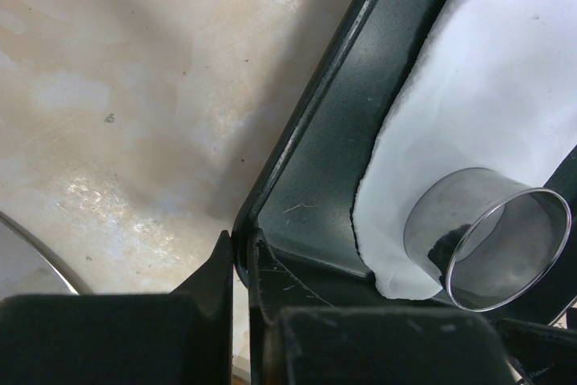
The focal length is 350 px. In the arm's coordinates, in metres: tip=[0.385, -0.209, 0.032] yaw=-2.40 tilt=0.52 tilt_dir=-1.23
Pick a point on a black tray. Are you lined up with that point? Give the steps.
Black tray: pixel (299, 204)
Spot straight below the gripper: (242, 233)
Gap right in the image ≈ 0.030 m
Gap up in the image ≈ 0.006 m
Image right, in the arm's axes = (cos(yaw), sin(yaw)) = (cos(-2.40), sin(-2.40)) = (-0.737, -0.675)
Image up, in the arm's axes = (-sin(yaw), cos(yaw)) = (0.675, -0.737)
Move = gap right · image right + gap up · image up = 0.030 · (-0.737, -0.675) + 0.006 · (0.675, -0.737) = (-0.018, -0.025) m
New position = tip + move = (0.385, -0.209) + (-0.018, -0.025) = (0.367, -0.234) m
Distance to move = √((-0.018)² + (-0.025)²) = 0.031 m
Lined up (within 0.02 m)? 0.031 ≥ 0.02, so no
